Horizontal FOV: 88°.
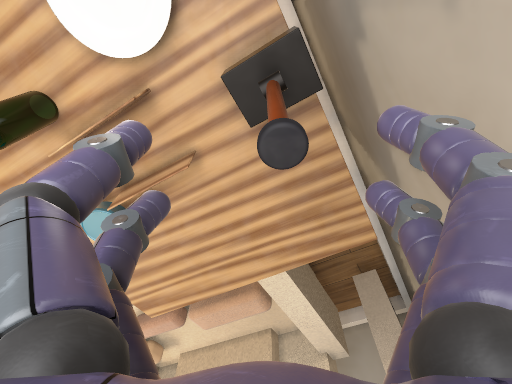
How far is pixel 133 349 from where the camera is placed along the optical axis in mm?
84

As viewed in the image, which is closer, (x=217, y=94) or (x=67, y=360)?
(x=67, y=360)

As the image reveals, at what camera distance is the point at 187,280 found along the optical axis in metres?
0.814

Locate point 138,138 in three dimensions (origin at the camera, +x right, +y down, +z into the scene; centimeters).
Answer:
(-5.8, -2.7, 13.1)

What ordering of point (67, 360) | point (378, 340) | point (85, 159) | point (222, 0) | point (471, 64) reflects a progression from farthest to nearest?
1. point (378, 340)
2. point (222, 0)
3. point (471, 64)
4. point (85, 159)
5. point (67, 360)

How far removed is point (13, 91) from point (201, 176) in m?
0.387

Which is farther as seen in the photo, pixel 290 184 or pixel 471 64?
pixel 290 184

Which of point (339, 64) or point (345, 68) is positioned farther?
point (339, 64)

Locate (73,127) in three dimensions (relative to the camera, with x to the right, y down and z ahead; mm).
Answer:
(-376, -133, 544)

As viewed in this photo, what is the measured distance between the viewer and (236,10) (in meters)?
0.429

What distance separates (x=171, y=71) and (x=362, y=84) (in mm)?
398

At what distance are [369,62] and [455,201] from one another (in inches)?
18.60

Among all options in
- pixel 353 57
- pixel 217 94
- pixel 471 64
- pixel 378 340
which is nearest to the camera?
pixel 471 64

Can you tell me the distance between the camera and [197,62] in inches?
18.61

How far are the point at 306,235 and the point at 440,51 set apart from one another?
520 millimetres

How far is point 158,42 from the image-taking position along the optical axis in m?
0.456

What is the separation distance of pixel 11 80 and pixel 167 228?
1.407 ft

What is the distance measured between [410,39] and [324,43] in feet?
1.910

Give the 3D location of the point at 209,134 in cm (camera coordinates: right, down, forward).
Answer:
(-9.6, -11.9, 54.8)

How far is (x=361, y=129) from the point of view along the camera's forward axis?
840 millimetres

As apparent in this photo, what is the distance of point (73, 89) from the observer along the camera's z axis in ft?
1.647

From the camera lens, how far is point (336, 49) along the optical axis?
2.206 ft

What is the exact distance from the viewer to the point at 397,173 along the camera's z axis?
24.82 inches
